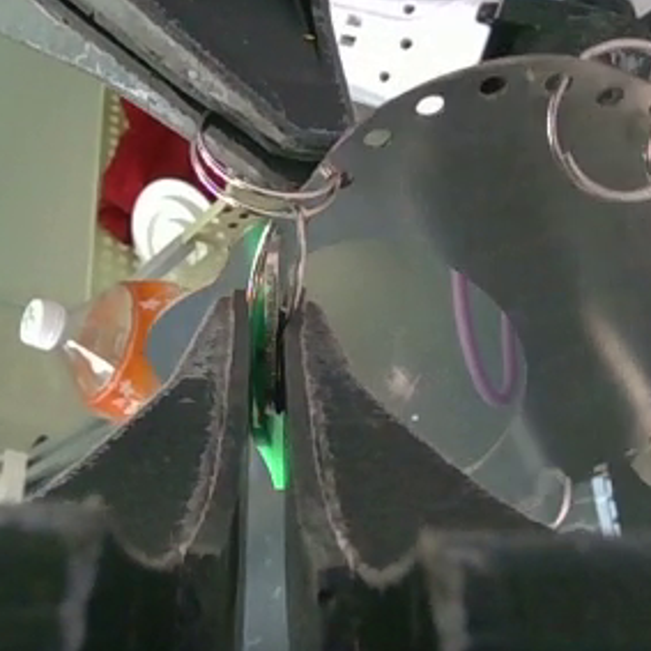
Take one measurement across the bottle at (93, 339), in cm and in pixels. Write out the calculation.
Real size ~ 8.0 cm
Opposite edges: (21, 320), (143, 352)
Size in the image = sqrt((143 - 21)**2 + (352 - 320)**2) = 126 px
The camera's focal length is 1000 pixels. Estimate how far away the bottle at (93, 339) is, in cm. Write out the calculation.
Depth = focal length * real size / size in the image = 1000 * 8.0 / 126 = 63.5 cm
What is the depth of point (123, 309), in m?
0.649
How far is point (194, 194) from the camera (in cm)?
82.1
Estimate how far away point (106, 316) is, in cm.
65.2
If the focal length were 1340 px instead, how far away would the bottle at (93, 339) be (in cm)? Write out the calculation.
Depth = focal length * real size / size in the image = 1340 * 8.0 / 126 = 85.1 cm
